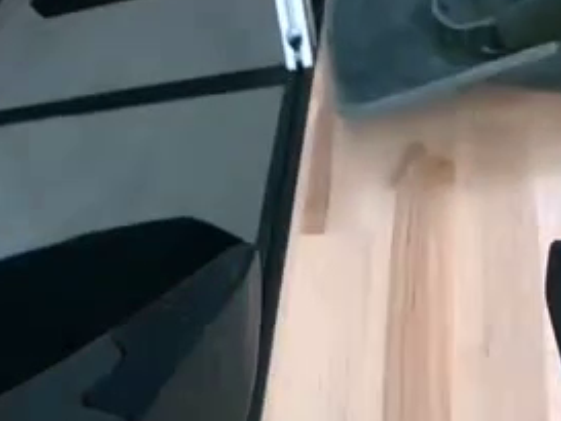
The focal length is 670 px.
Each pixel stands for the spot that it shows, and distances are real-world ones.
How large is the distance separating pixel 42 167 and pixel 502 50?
1.65 m

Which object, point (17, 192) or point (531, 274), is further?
point (17, 192)

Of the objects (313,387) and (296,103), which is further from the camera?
(296,103)

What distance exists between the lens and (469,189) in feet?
1.19

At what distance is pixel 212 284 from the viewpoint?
0.299ft

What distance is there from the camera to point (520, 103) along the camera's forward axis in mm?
373

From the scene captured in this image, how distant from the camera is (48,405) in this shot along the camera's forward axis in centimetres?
6.4

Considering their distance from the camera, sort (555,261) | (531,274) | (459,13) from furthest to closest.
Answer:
(459,13)
(531,274)
(555,261)

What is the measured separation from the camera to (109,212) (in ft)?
5.43

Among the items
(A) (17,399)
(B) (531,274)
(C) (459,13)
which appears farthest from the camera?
(C) (459,13)

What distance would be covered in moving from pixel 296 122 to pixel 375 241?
0.11 meters

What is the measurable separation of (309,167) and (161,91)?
4.763 feet

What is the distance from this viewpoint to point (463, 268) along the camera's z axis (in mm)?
342

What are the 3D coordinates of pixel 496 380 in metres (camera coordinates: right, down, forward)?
(0.101, 0.080, 0.309)

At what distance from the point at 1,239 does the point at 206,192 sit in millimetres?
583

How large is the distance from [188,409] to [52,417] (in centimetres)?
1.7

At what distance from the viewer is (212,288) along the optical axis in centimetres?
9.0

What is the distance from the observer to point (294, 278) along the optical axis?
38.4 cm

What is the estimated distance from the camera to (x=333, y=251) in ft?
1.25

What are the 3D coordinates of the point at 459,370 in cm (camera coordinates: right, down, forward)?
(8.7, 7.7, 31.9)

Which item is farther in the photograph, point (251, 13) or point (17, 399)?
point (251, 13)

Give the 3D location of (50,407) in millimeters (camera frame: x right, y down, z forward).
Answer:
(-20, 18, 64)

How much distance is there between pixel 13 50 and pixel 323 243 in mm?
2086
